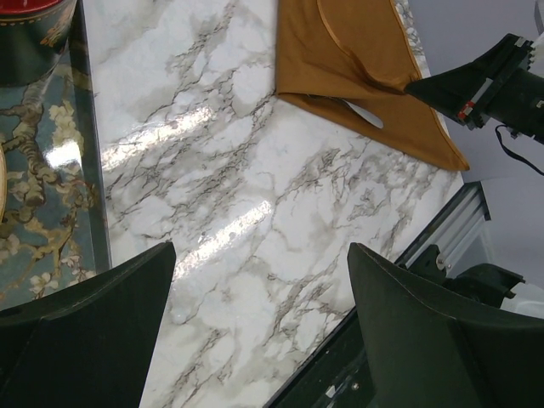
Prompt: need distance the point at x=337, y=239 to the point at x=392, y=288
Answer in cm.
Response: roughly 37.2 cm

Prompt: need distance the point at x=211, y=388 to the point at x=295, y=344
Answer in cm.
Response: roughly 11.6 cm

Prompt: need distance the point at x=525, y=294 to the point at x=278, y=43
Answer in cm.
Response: roughly 44.0 cm

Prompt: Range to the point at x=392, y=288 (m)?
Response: I'd estimate 0.097 m.

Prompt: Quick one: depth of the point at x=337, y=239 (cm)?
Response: About 46.4 cm.

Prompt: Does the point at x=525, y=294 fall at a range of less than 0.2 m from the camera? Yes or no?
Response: No.

